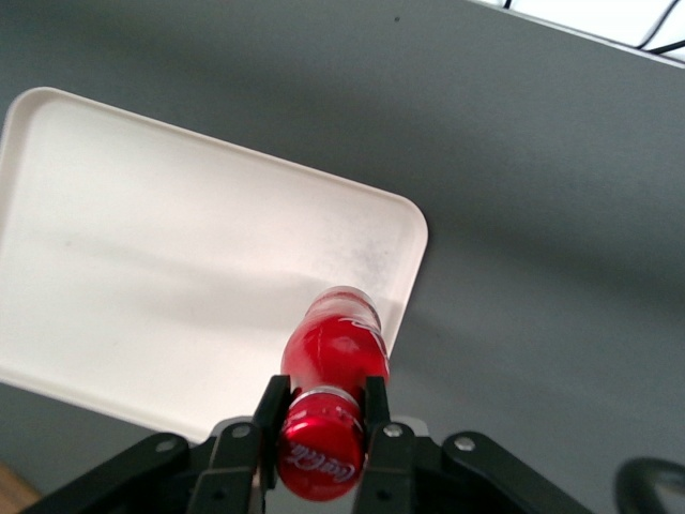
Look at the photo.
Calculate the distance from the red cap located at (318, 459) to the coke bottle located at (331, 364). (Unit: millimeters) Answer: 44 mm.
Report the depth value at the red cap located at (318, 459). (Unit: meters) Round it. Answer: 0.12 m.
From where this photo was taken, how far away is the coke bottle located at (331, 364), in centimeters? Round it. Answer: 16 cm.
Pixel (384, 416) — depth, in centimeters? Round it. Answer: 12 cm.
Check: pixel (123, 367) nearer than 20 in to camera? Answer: Yes.
